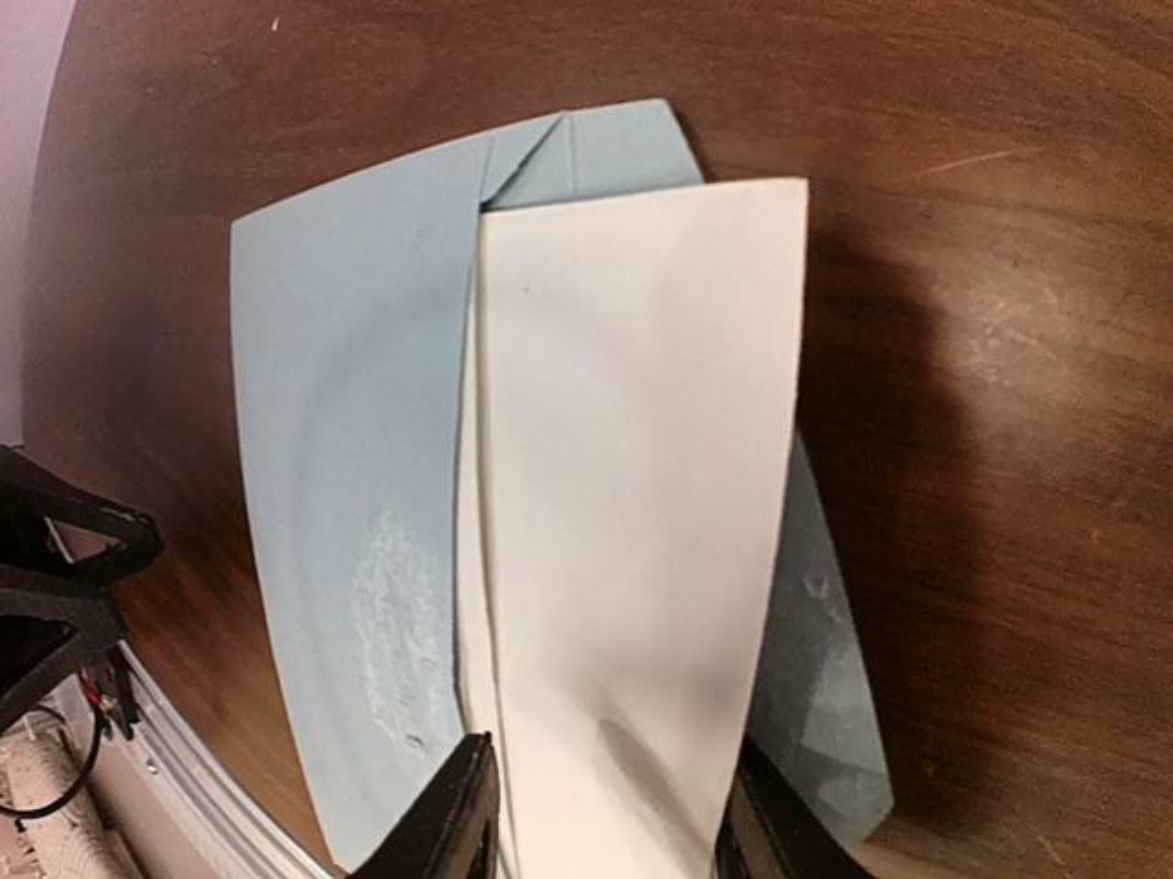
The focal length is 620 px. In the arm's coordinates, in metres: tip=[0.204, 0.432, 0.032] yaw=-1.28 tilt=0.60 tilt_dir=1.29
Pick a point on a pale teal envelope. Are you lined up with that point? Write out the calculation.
Pale teal envelope: pixel (352, 270)
Where the gripper would land if it went straight down: (617, 755)
Error right in the image ≈ -0.069 m
Error up in the image ≈ 0.088 m
Image right, in the arm's axes = (cos(yaw), sin(yaw)) = (cos(-1.28), sin(-1.28)) = (0.287, -0.958)
Image up, in the arm's axes = (-sin(yaw), cos(yaw)) = (0.958, 0.287)
Move = error right * image right + error up * image up = -0.069 * (0.287, -0.958) + 0.088 * (0.958, 0.287) = (0.065, 0.091) m
Goal = tip + move = (0.204, 0.432) + (0.065, 0.091) = (0.269, 0.523) m
Distance to move = sqrt(0.065^2 + 0.091^2) = 0.112 m
Lined up (within 0.02 m)? 0.112 >= 0.02, so no
